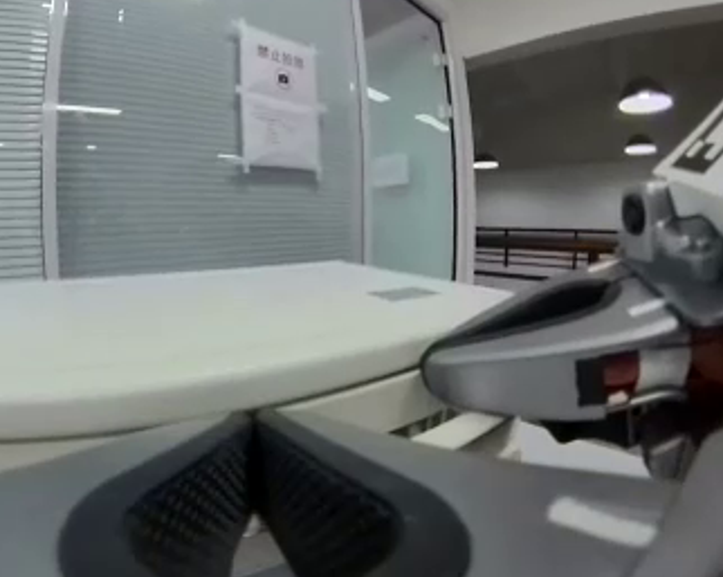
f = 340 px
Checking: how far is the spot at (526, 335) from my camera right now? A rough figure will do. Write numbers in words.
one hundred thirty-eight millimetres

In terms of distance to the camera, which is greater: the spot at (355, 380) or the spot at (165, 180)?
the spot at (165, 180)

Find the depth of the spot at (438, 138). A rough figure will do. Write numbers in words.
one thousand eight hundred ninety-four millimetres

